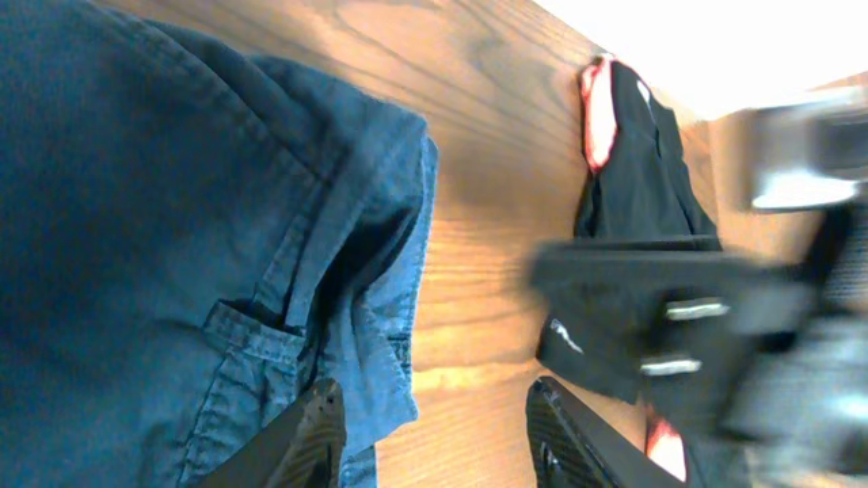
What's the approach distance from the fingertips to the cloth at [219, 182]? 7.0 cm or so.
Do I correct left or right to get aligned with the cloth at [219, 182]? Confirmed: left.
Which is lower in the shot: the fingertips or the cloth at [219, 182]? The fingertips are lower in the shot.
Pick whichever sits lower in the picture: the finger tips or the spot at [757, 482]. The spot at [757, 482] is lower in the picture.
